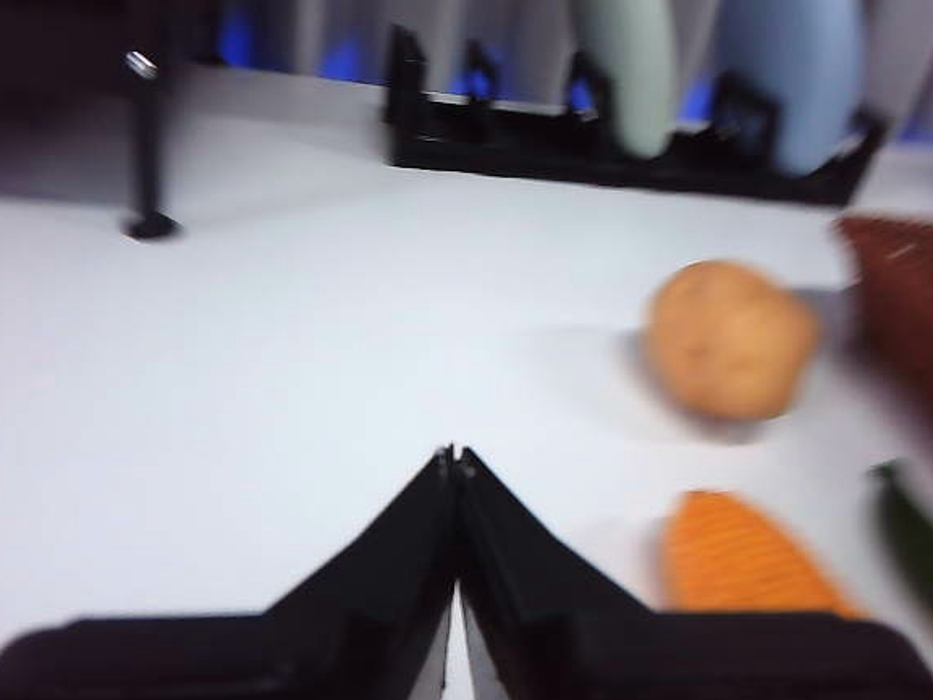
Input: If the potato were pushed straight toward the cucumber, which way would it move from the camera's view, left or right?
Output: Right
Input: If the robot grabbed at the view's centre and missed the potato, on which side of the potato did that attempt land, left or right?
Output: Left
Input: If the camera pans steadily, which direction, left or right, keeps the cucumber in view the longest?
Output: Right
